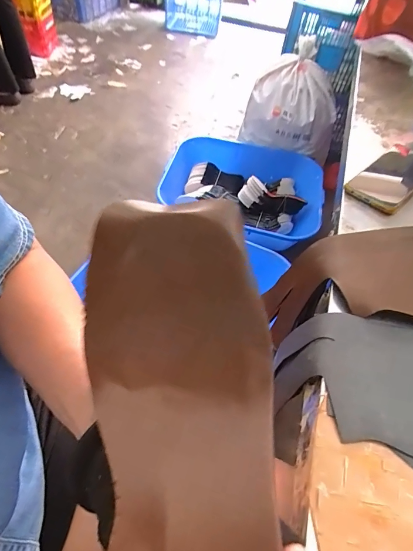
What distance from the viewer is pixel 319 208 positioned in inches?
51.61

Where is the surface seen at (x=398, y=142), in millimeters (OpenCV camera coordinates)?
(324, -225, 598)

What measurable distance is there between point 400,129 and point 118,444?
26.01 inches

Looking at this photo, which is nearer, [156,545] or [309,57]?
[156,545]

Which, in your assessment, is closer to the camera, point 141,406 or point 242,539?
point 242,539

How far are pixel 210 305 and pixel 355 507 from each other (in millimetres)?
190

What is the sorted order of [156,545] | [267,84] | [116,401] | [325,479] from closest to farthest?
[156,545] → [116,401] → [325,479] → [267,84]

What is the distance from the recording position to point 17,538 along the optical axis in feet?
0.891

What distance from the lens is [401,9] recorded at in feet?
2.429

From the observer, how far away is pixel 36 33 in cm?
213.2

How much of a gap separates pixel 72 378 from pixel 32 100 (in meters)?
2.264

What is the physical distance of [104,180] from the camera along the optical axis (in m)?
1.601

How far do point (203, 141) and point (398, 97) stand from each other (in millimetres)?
1025

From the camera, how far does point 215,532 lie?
0.151 m

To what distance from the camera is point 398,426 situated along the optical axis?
0.289 meters

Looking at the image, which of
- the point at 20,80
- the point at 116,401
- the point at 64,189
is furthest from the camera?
the point at 20,80

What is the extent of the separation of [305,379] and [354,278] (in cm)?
12.1

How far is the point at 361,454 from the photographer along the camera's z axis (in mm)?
274

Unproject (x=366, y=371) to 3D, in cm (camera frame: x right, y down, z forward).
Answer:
(14.2, 8.5, 31.5)

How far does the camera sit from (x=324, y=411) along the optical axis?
29.3 centimetres

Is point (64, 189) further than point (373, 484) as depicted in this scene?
Yes

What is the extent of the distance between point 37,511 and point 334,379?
0.278 m

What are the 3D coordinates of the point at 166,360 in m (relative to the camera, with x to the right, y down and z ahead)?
(-0.021, 0.045, 0.189)
